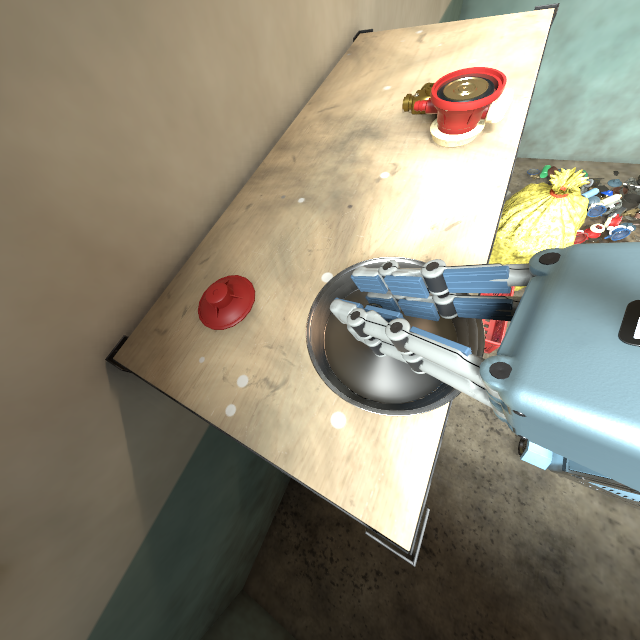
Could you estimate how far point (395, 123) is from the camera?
1.303 ft

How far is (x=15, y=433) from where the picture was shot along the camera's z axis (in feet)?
0.844

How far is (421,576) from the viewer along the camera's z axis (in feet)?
3.522

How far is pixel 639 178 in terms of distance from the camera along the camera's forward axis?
165.5 cm

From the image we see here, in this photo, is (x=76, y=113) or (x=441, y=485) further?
(x=441, y=485)

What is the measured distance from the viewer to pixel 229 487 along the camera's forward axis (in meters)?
0.731

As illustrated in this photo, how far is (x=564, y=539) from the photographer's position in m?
1.028

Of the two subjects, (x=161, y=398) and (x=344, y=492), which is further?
(x=161, y=398)

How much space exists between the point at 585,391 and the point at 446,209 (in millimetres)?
285

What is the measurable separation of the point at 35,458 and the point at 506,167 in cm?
68.7

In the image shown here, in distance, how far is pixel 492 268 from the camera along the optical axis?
12.6 centimetres

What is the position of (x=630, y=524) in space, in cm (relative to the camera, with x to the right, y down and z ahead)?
(133.1, 87.6, 100.6)

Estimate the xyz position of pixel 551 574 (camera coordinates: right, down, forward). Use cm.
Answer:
(98.1, 107.8, 99.5)

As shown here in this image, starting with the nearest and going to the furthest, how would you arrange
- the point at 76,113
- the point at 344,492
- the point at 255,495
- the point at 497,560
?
the point at 344,492 → the point at 76,113 → the point at 255,495 → the point at 497,560

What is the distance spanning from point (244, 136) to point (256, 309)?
1.027ft

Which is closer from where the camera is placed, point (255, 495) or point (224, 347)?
point (224, 347)

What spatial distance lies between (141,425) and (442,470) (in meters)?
1.385

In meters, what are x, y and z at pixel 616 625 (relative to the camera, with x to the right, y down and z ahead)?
(1.146, 1.180, 0.907)

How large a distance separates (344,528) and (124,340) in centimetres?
141.9

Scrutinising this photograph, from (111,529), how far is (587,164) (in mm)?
3200

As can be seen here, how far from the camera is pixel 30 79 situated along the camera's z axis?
197 millimetres

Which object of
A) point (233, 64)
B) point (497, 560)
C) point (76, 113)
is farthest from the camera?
point (497, 560)

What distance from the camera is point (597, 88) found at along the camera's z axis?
1.508 metres
